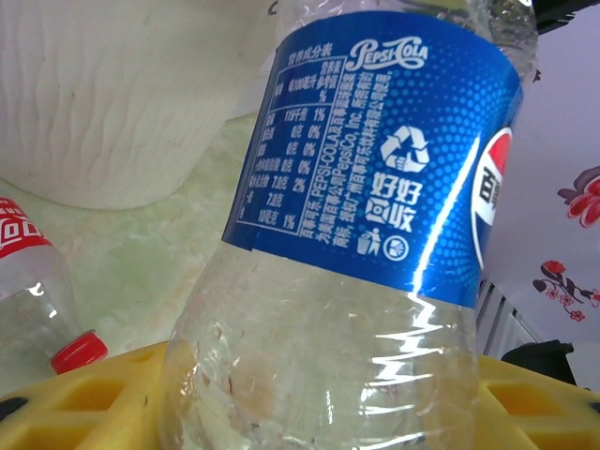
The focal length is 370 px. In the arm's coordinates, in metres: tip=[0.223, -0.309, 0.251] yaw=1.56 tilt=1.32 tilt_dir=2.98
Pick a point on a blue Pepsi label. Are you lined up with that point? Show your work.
Blue Pepsi label: pixel (373, 171)
Where the gripper would land if lowered straight down: (304, 339)
Offset right in the image ≈ -0.016 m (as if seen from straight overhead; perspective puts the point's pixel right of the landing spot)
Offset up in the image ≈ 0.007 m
Image right, in the arm's axes = (cos(yaw), sin(yaw)) = (cos(1.56), sin(1.56)) = (0.011, 1.000)
Image up, in the arm's axes = (-sin(yaw), cos(yaw)) = (-1.000, 0.011)
Move = offset right * image right + offset up * image up = -0.016 * (0.011, 1.000) + 0.007 * (-1.000, 0.011) = (-0.007, -0.016) m
New position = tip + move = (0.223, -0.309) + (-0.007, -0.016) = (0.216, -0.325) m
Length of the move = sqrt((-0.007)^2 + (-0.016)^2) = 0.017 m
Lined up (within 0.02 m)? 0.017 < 0.02, so yes
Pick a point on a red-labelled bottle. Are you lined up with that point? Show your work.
Red-labelled bottle: pixel (36, 292)
Where the gripper would land if lowered straight down: (304, 339)
Offset right in the image ≈ -0.089 m
Offset up in the image ≈ 0.083 m
Image right, in the arm's axes = (cos(yaw), sin(yaw)) = (cos(1.56), sin(1.56)) = (0.011, 1.000)
Image up, in the arm's axes = (-sin(yaw), cos(yaw)) = (-1.000, 0.011)
Move = offset right * image right + offset up * image up = -0.089 * (0.011, 1.000) + 0.083 * (-1.000, 0.011) = (-0.084, -0.088) m
New position = tip + move = (0.223, -0.309) + (-0.084, -0.088) = (0.139, -0.397) m
Length of the move = sqrt((-0.084)^2 + (-0.088)^2) = 0.122 m
Lined up (within 0.02 m)? 0.122 >= 0.02, so no
